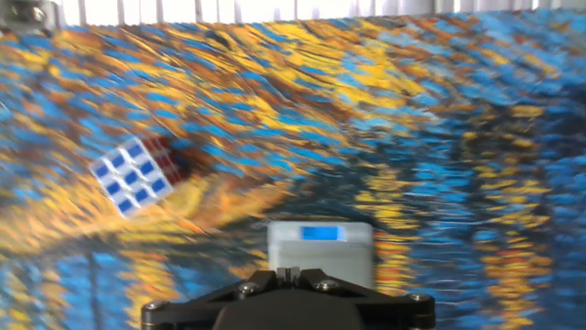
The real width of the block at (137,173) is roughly 0.069 metres.
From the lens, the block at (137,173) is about 0.380 metres away.
